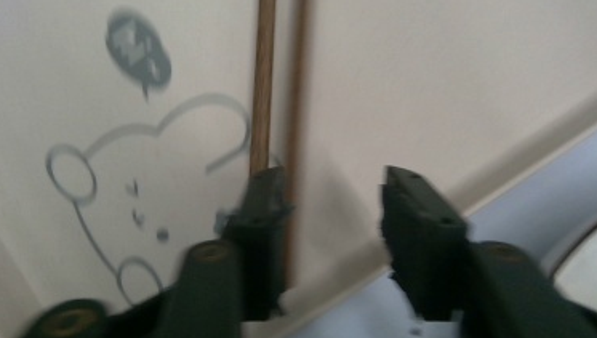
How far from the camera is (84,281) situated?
0.125m

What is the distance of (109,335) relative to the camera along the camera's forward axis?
0.056m

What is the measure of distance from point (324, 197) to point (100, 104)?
8.9 centimetres

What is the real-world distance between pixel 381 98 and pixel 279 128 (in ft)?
0.136

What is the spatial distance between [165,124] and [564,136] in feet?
0.512

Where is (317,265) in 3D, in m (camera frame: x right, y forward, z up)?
(0.007, 0.130, -0.036)

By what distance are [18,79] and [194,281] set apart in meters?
0.118

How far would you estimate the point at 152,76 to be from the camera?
0.427 ft

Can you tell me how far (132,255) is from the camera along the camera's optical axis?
12.6cm

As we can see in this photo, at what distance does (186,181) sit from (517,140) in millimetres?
130

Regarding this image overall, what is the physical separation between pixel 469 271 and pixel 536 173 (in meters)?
0.097

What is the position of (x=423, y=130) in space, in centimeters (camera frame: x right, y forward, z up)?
(4.9, 13.5, 1.5)

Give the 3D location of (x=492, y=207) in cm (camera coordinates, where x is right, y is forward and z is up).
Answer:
(7.7, 13.7, -1.5)

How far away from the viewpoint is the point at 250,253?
0.241 feet

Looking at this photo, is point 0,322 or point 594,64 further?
point 594,64

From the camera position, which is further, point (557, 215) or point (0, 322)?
point (557, 215)

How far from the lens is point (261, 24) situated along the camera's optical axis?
0.134 m

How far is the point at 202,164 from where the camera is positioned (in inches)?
5.10

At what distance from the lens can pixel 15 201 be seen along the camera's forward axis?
125mm

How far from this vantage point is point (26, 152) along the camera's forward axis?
12.6 cm
